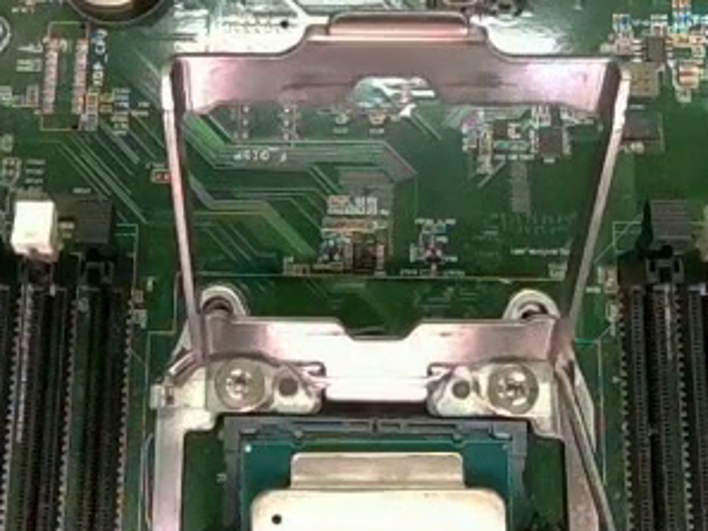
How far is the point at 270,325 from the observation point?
16.1cm

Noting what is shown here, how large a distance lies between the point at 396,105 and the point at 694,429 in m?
0.077

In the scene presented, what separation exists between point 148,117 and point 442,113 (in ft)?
0.180

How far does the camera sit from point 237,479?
0.163 metres

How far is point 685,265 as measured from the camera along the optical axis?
0.165 meters

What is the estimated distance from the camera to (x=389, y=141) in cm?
17.5

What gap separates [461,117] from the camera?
0.176 meters

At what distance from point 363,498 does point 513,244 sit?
2.05 inches

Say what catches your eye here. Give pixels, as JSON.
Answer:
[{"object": "cpu cover", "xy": [394, 44]}]

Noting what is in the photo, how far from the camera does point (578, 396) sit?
16.8 centimetres

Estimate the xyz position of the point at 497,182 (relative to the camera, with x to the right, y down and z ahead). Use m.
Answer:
(0.026, -0.016, 0.175)

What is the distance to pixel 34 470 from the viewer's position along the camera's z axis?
0.538 feet

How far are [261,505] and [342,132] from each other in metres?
0.067

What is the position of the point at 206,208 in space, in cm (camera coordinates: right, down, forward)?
(-2.7, -1.1, 17.2)

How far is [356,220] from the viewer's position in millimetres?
173
